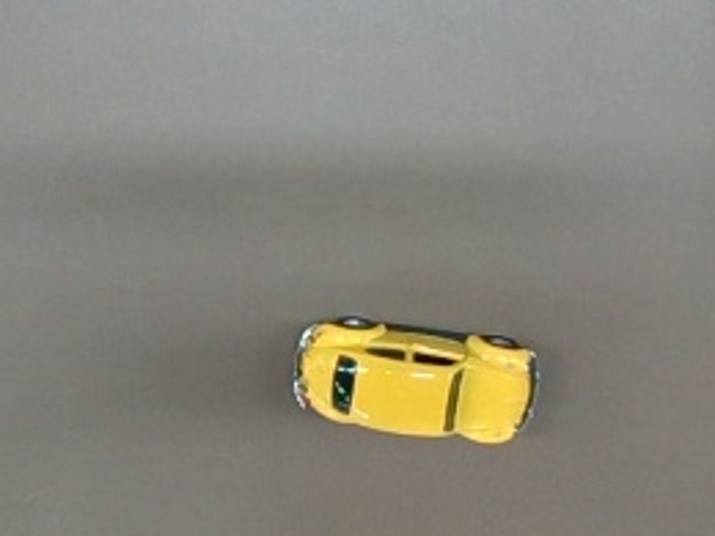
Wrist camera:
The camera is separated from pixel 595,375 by 510 mm.
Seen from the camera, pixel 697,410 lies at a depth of 514 mm.
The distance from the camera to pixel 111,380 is 511 mm.
